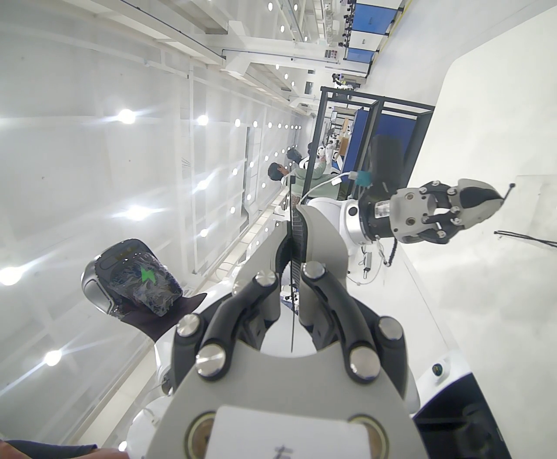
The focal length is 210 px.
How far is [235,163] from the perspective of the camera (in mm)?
6115

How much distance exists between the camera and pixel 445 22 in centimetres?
220.7

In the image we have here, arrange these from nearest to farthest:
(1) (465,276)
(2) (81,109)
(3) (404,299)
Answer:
(1) (465,276)
(3) (404,299)
(2) (81,109)

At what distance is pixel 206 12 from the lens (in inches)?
150.34

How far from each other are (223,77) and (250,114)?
1426 millimetres

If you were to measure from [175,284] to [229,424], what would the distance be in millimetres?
627

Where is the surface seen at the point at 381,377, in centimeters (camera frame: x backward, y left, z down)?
(-5.4, -2.6, 4.2)

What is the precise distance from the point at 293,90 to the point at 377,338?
26.439 ft

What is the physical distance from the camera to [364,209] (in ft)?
0.986

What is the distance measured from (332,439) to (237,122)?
660.4 centimetres

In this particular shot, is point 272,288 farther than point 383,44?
No

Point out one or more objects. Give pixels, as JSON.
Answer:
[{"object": "thin black zip tie strap", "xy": [291, 244]}]

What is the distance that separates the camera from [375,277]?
9.151 ft

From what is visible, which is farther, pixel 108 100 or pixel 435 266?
pixel 108 100

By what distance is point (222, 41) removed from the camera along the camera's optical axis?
464.6cm

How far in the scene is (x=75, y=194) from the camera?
2.759 metres

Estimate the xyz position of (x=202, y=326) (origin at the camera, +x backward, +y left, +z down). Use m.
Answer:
(-0.075, 0.029, 0.039)

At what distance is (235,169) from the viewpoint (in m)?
6.166
